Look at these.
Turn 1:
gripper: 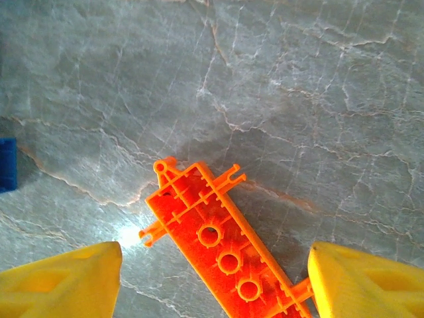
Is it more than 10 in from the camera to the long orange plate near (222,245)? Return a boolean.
false
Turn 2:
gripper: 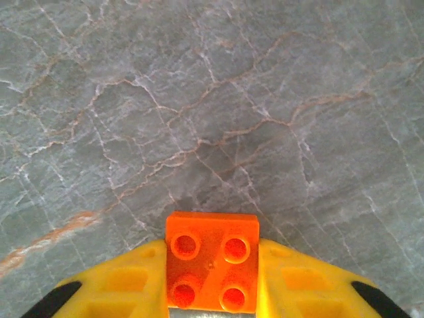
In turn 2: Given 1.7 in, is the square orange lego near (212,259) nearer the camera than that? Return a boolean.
false
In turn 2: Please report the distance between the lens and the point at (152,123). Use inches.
3.8
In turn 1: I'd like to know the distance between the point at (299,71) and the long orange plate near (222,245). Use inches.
3.9
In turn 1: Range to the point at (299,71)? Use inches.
5.4
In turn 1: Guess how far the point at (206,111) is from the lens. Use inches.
5.6
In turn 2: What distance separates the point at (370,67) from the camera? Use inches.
3.6
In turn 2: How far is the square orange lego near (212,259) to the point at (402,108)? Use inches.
3.4
